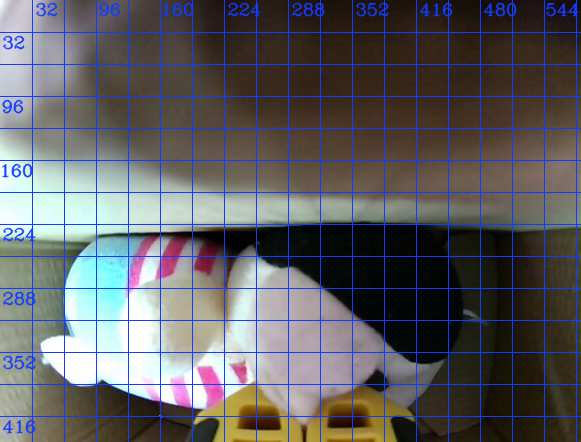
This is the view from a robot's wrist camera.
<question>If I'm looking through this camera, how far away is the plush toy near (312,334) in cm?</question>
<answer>6.5 centimetres.</answer>
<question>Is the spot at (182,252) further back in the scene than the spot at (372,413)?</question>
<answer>Yes.</answer>
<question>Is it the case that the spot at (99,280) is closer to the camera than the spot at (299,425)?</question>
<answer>No.</answer>
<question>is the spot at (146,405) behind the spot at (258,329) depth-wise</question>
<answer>Yes.</answer>
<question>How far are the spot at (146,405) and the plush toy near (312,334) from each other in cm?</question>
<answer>18.4 centimetres.</answer>
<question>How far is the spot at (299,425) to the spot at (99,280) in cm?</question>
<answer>8.0 centimetres.</answer>
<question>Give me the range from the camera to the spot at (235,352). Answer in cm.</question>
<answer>8.2 centimetres.</answer>
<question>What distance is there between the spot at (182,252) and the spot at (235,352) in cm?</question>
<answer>3.4 centimetres.</answer>
